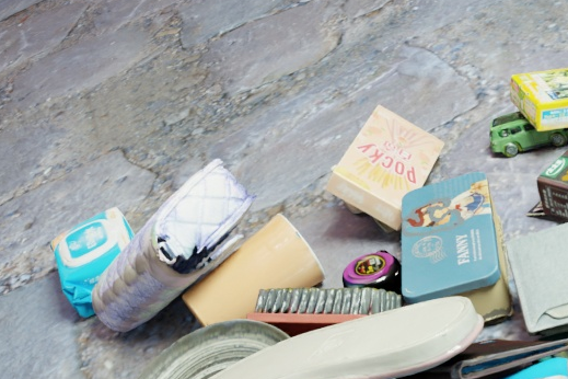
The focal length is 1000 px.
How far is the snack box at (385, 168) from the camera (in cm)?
102.7
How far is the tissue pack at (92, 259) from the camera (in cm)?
111.5
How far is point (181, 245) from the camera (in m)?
0.941
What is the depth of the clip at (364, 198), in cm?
103.5
